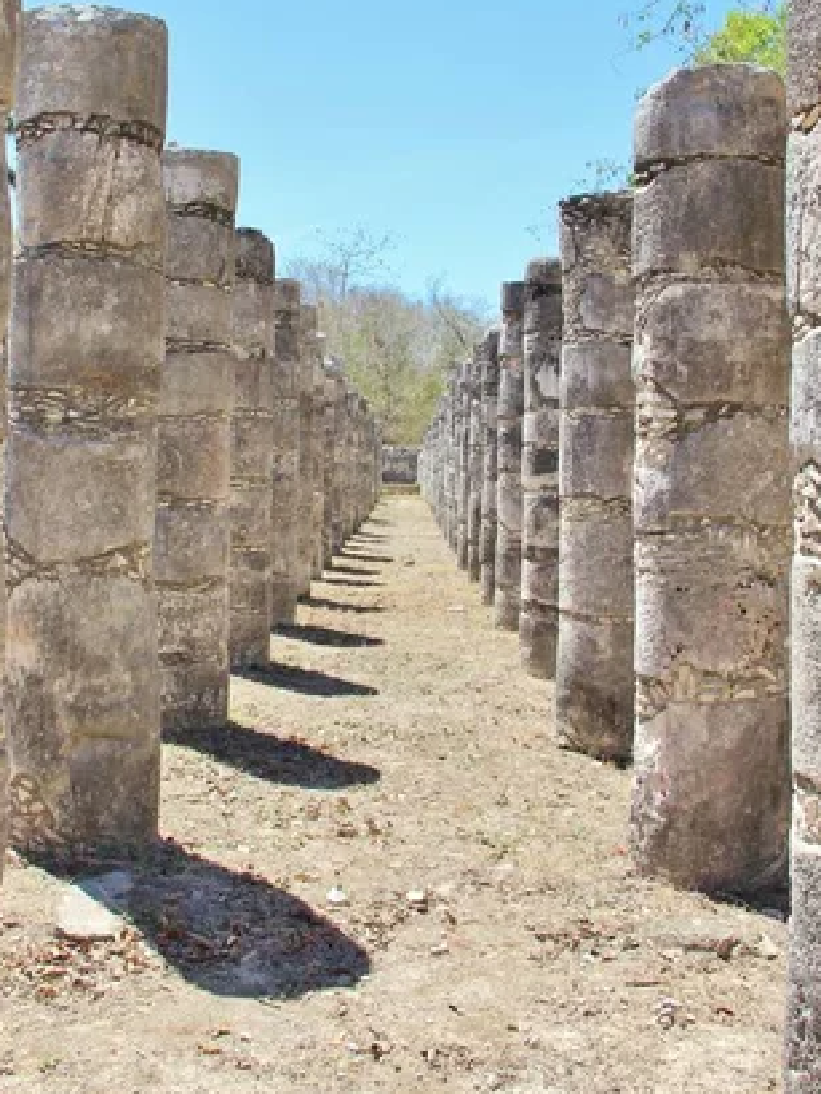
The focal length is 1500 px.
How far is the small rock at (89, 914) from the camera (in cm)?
647.9
